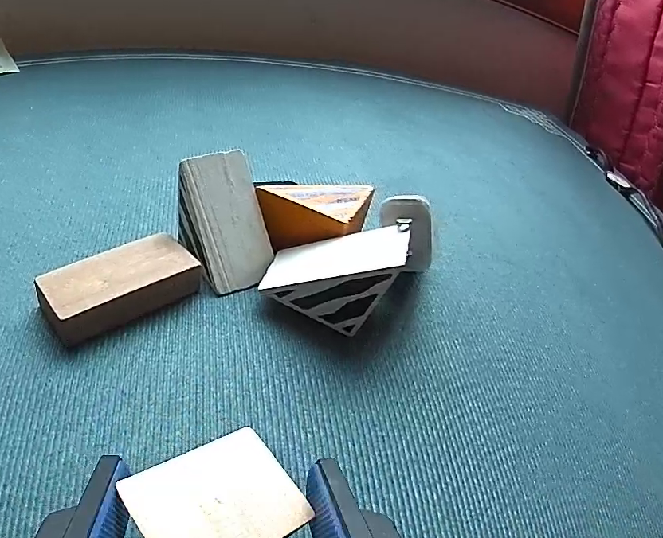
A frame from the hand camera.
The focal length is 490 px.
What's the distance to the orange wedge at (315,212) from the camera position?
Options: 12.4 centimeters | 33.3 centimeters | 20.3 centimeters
20.3 centimeters

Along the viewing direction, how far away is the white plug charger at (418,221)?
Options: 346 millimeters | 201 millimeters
201 millimeters

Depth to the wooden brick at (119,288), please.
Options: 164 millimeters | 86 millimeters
164 millimeters

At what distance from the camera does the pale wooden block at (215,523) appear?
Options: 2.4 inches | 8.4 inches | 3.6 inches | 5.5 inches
3.6 inches

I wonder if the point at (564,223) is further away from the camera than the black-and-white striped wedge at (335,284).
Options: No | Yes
Yes

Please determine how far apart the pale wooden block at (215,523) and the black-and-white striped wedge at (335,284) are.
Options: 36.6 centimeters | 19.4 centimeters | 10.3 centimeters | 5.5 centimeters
10.3 centimeters

